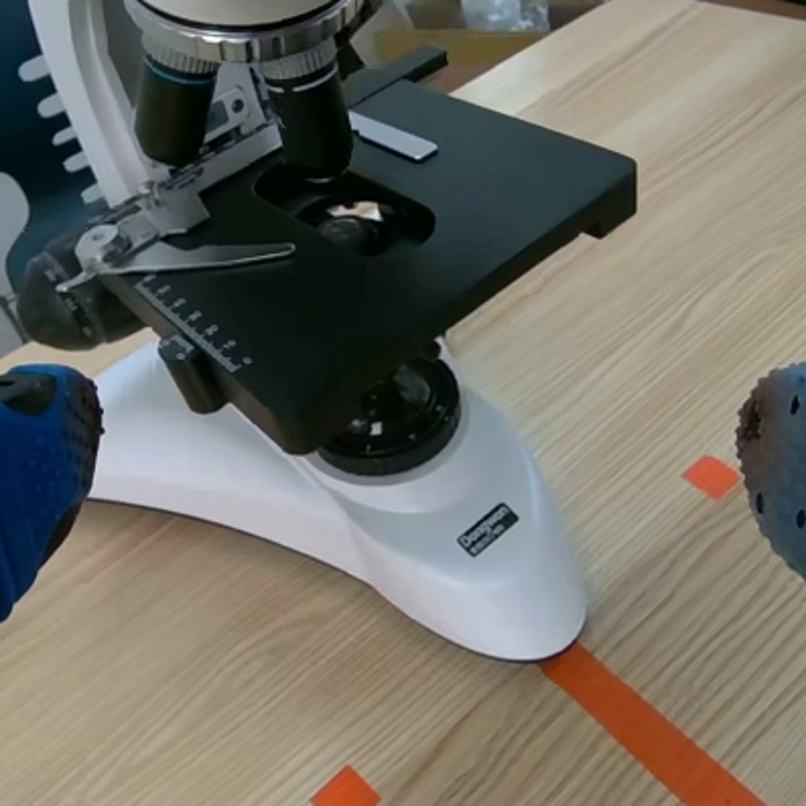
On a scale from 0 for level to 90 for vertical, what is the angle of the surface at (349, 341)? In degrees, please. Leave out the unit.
2
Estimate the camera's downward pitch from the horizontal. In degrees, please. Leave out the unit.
46
